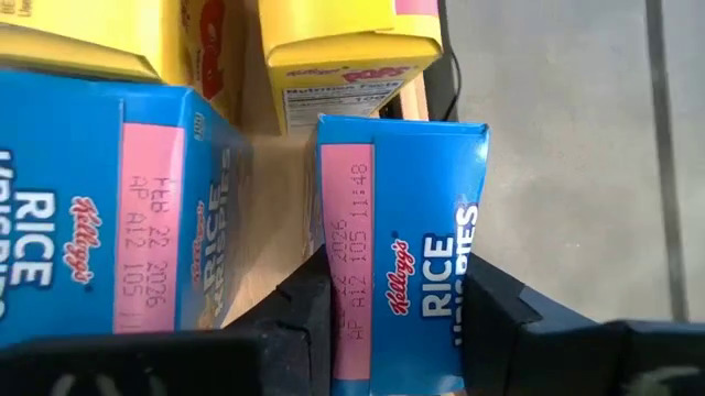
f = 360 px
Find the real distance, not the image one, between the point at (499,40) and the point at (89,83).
1.30 metres.
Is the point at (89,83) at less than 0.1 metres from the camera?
Yes.
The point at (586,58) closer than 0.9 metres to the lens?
No.
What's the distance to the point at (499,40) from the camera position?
1.16 metres.
